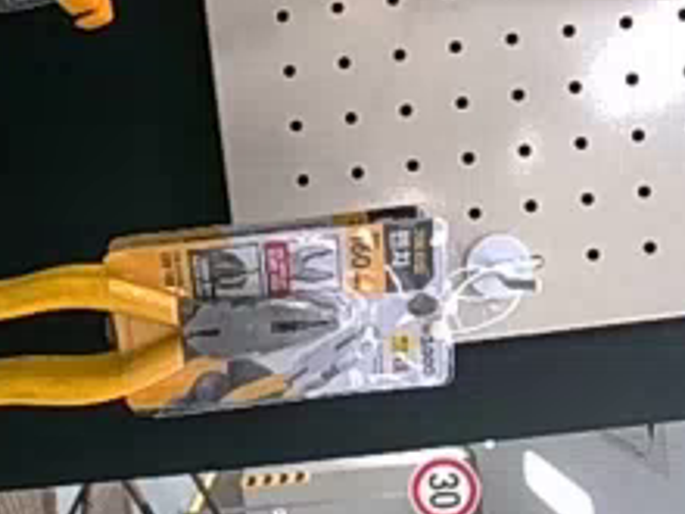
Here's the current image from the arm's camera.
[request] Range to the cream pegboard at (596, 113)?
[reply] Roughly 0.372 m from the viewpoint.
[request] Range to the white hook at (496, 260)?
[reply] Roughly 0.366 m from the viewpoint.
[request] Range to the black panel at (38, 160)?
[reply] Roughly 0.408 m from the viewpoint.
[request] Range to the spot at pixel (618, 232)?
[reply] Roughly 0.372 m from the viewpoint.
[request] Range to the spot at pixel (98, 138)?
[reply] Roughly 0.409 m from the viewpoint.
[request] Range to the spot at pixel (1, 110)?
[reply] Roughly 0.407 m from the viewpoint.
